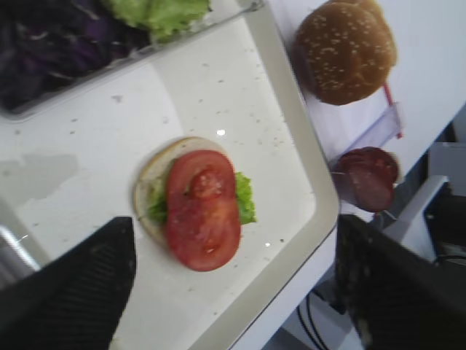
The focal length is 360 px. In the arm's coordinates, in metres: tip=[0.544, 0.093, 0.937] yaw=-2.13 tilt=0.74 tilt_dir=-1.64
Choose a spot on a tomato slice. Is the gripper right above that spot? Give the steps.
Tomato slice: pixel (202, 224)
Going straight down, the gripper lands at: (90, 191)
Offset right in the image ≈ 0.068 m
Offset up in the image ≈ -0.027 m
Image right, in the arm's axes = (cos(yaw), sin(yaw)) = (cos(-2.13), sin(-2.13)) = (-0.531, -0.848)
Image up, in the arm's axes = (-sin(yaw), cos(yaw)) = (0.848, -0.531)
Move = offset right × image right + offset up × image up = 0.068 × (-0.531, -0.848) + (-0.027) × (0.848, -0.531) = (-0.059, -0.043) m
Target = tip + move = (0.544, 0.093) + (-0.059, -0.043) = (0.485, 0.050) m
Length of the move = √((-0.059)² + (-0.043)²) = 0.073 m
Lined up (within 0.02 m)? 0.073 ≥ 0.02, so no
